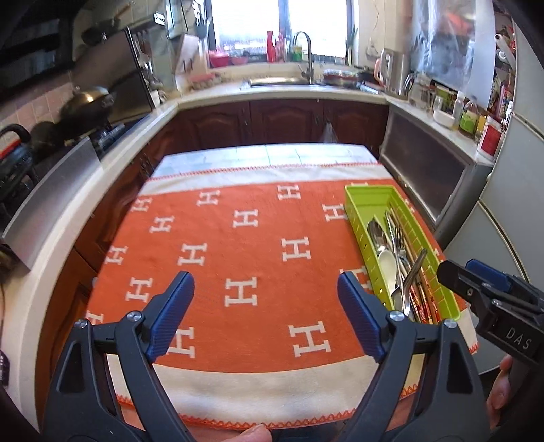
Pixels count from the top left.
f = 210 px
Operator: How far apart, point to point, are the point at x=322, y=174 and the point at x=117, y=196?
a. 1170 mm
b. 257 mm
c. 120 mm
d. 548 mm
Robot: d. 548 mm
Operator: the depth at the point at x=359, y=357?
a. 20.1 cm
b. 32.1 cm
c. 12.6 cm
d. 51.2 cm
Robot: a. 20.1 cm
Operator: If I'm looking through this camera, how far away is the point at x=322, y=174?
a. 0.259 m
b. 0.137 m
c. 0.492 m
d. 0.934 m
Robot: c. 0.492 m
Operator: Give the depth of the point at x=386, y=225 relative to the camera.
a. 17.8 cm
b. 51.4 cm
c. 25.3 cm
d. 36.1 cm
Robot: d. 36.1 cm
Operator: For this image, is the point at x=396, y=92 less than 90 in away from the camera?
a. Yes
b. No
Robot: a. Yes
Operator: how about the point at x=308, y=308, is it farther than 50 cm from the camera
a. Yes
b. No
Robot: b. No
